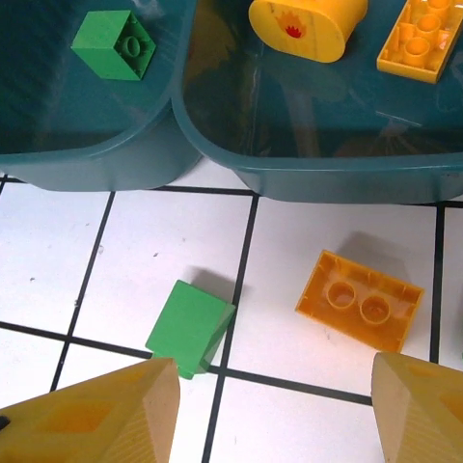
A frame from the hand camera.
To approach the upturned yellow lego located at 361,299 from its side facing toward the gripper, should you come in from the left or right, in the camera's view?
Answer: left
Going sideways from the left border of the picture to the upturned yellow lego located at 361,299, would the path cross the green lego located at 116,43's horizontal position?
Answer: yes
If someone wrongly assumed the green lego located at 116,43 and the upturned yellow lego located at 361,299 were equally far from the camera, would they underestimate or overestimate how big the green lego located at 116,43 is compared with the upturned yellow lego located at 361,299?
Answer: underestimate
To slide the green lego located at 116,43 away from the centre of the photo, which side of it should I push, left or right?
Answer: right
